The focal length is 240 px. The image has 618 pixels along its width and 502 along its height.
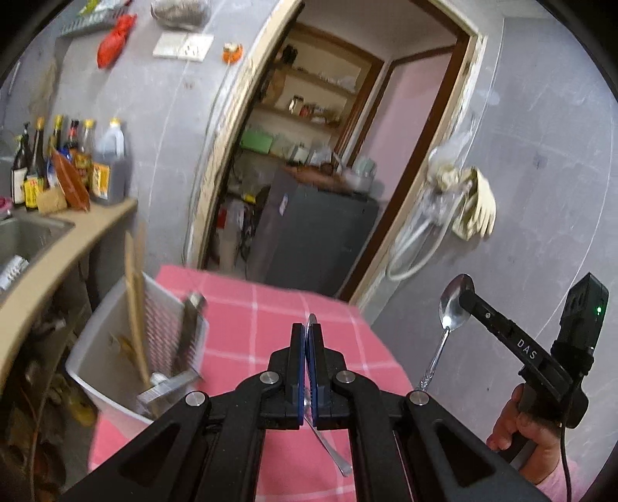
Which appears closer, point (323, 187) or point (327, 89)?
point (323, 187)

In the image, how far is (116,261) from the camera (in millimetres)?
672

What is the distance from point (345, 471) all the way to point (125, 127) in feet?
3.046

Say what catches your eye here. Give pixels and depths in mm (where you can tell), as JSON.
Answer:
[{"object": "sink", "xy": [27, 235]}, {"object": "pink checked table", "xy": [251, 328], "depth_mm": 379}, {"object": "large steel spoon", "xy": [326, 443], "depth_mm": 252}, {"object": "white perforated utensil holder", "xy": [154, 347], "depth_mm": 203}, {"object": "small steel spoon", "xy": [456, 304], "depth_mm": 204}]

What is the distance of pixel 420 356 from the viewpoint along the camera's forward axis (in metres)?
0.782

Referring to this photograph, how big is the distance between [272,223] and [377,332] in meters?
0.808

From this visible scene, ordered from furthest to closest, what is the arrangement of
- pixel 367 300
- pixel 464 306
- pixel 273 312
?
pixel 367 300 → pixel 273 312 → pixel 464 306

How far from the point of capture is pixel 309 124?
5.777 ft

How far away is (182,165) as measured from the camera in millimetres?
583

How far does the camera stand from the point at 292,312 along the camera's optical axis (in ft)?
1.447

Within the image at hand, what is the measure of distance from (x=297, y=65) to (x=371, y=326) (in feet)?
6.550

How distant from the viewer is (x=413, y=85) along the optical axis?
3.526ft

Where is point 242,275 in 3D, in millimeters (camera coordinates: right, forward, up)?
(-481, 1774, -47)

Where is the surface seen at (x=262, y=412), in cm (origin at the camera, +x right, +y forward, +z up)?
(-1.4, 6.6, -4.6)

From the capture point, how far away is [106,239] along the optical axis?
2.034 ft

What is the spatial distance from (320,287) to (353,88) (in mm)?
1659

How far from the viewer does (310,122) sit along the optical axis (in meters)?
1.717

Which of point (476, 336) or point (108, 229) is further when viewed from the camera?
point (476, 336)
